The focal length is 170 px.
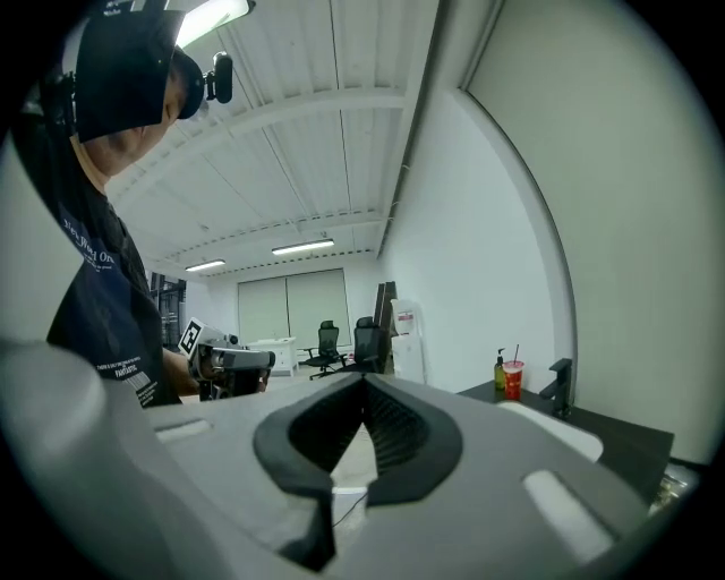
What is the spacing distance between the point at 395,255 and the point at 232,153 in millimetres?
2584

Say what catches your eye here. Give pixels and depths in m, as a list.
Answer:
- cup (513, 381): 0.492 m

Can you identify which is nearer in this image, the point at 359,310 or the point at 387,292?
the point at 387,292

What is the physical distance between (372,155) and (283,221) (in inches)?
68.82

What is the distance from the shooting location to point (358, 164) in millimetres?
1698

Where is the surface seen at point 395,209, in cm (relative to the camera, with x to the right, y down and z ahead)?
(47.1, -124.3, 241.8)

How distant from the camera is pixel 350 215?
8.746 ft

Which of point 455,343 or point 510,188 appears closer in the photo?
point 510,188

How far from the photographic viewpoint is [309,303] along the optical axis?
12.853ft

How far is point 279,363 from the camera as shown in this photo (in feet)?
10.643

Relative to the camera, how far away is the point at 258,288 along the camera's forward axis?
3.869m

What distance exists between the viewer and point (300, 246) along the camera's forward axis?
279.4cm

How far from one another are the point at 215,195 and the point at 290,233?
4.138 ft

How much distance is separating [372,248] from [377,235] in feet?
2.577

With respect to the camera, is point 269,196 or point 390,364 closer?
point 269,196

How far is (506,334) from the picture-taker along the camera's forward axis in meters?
0.680

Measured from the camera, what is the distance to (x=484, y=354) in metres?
0.859

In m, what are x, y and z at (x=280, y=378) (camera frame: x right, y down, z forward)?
(-1.699, 1.762, 3.064)
